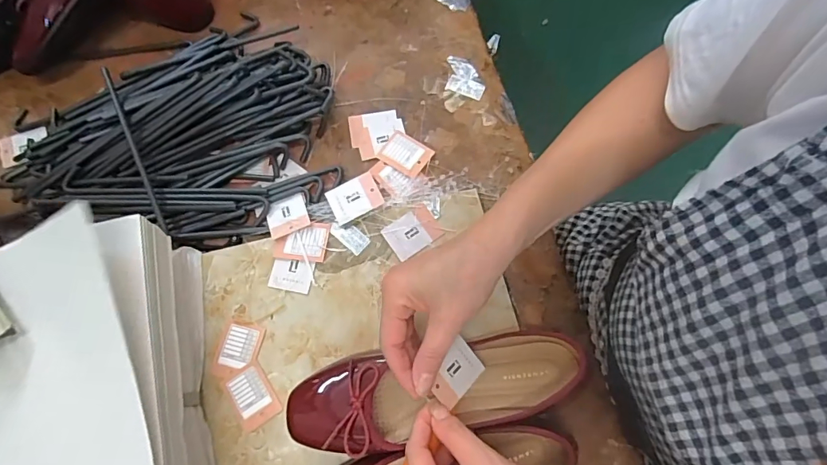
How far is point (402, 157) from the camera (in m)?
0.463
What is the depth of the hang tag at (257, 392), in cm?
39.3
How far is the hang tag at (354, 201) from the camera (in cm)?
43.7
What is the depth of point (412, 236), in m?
0.431
